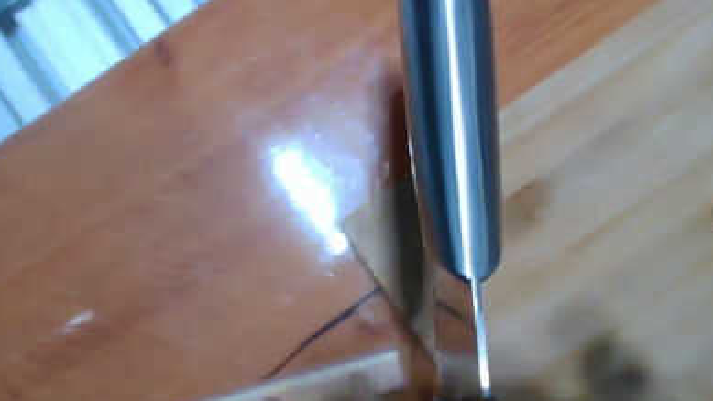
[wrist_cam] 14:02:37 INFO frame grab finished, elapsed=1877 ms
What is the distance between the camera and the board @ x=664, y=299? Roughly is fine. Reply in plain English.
The image puts the board @ x=664, y=299 at a depth of 16 inches.
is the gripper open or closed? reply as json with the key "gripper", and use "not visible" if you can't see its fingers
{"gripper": "not visible"}
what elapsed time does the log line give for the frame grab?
1877 ms
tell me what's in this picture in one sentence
a shiny metal handle with a thin blade-like part below it, probably a knife, is seen close up over a glossy reddish-brown wooden surface and a paler wooden board.
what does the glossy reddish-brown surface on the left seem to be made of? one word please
wood
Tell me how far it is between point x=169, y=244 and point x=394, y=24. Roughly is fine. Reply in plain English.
Taking depth into account, point x=169, y=244 and point x=394, y=24 are 6 inches apart.
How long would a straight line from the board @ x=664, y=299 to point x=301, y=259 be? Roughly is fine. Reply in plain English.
distance from the board @ x=664, y=299 to point x=301, y=259 is roughly 7 inches
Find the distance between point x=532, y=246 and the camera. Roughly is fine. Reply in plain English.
The range from the camera to point x=532, y=246 is 16 inches.
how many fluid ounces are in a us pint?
16 fluid ounces
